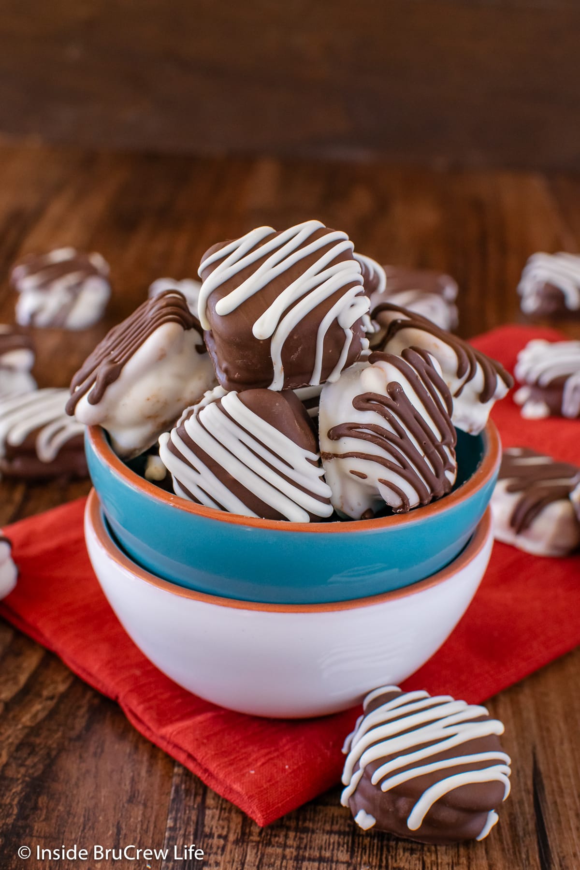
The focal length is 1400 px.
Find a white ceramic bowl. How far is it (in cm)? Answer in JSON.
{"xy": [283, 633], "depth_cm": 39.6}
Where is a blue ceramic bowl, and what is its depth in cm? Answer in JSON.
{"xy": [291, 544], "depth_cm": 38.5}
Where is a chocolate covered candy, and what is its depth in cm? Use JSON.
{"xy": [248, 456], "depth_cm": 39.2}
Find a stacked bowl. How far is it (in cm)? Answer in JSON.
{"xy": [287, 586], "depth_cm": 39.5}
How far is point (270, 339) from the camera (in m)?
0.386
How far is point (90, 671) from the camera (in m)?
0.456
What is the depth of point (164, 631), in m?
0.408
